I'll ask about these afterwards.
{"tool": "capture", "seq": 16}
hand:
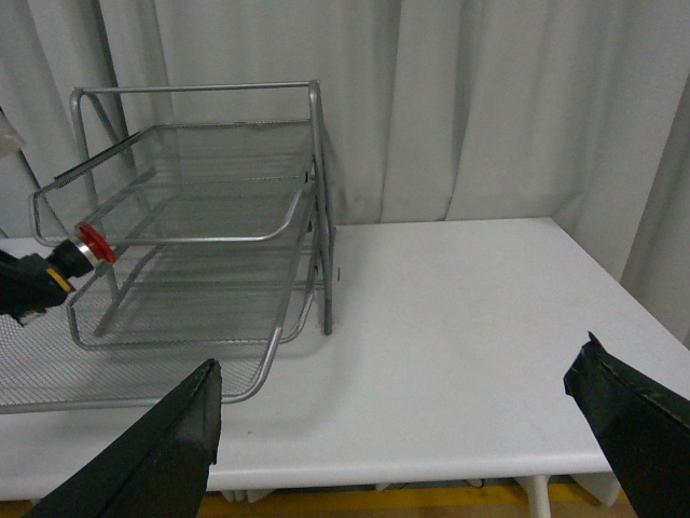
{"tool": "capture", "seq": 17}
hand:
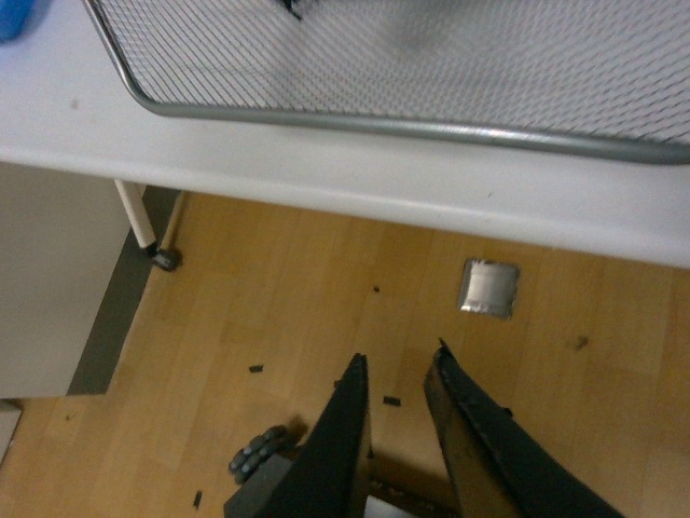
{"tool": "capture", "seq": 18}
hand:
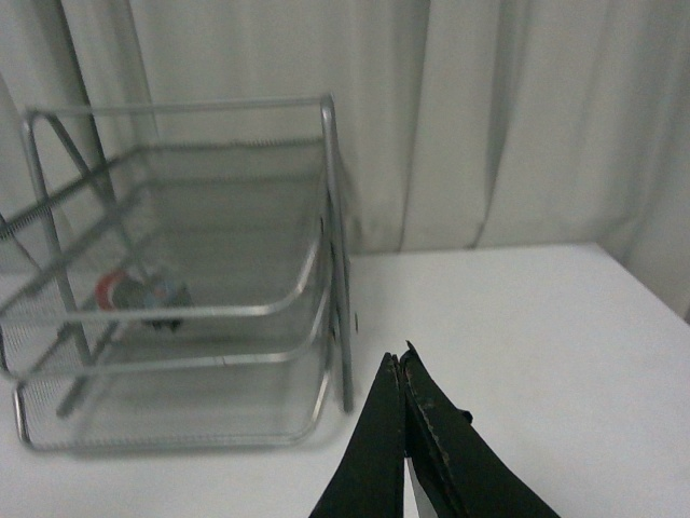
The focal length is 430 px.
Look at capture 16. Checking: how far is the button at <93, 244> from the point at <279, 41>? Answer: ~41.0 centimetres
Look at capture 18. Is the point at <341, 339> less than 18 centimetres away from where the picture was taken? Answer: no
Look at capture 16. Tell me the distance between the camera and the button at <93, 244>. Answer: ~34.3 centimetres
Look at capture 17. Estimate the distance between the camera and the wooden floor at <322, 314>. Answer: ~104.4 centimetres
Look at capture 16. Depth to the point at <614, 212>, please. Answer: ~69.0 centimetres
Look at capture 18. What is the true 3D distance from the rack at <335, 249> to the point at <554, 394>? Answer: ~26.6 centimetres
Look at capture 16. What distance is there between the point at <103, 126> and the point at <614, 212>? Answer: ~77.8 centimetres
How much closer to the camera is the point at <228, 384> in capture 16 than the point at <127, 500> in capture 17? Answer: 80.2 centimetres
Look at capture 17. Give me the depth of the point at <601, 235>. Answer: ~20.5 centimetres
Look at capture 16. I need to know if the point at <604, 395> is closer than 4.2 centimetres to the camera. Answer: no
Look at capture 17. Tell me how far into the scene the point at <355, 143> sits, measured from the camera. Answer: ~26.8 centimetres
